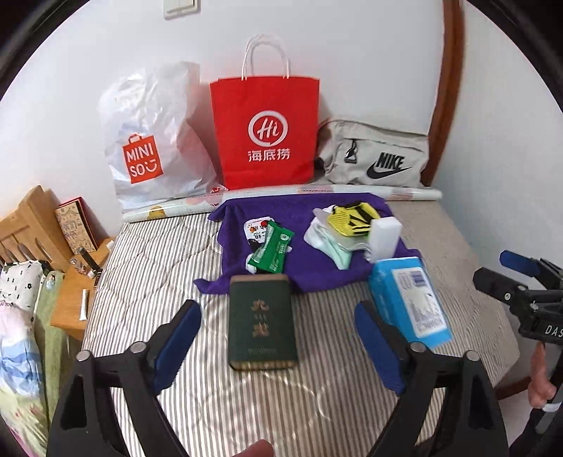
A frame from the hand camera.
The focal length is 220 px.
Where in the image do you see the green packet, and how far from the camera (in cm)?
<271, 251>, 36.0 centimeters
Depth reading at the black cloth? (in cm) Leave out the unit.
not in view
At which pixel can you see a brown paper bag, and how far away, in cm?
not in view
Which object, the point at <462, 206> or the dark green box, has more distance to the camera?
point at <462, 206>
